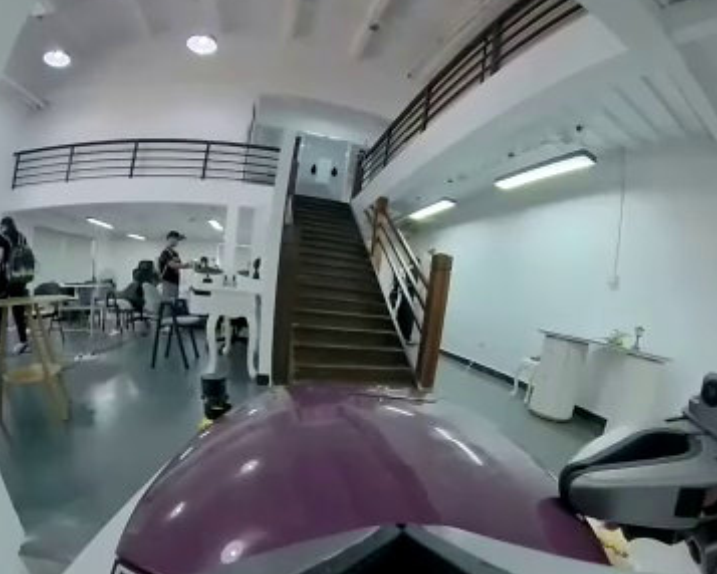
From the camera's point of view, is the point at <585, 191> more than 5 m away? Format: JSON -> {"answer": false}
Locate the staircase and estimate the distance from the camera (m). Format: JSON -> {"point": [334, 292], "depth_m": 3.89}
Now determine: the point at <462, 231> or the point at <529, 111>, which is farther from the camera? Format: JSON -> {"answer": "point at <462, 231>"}
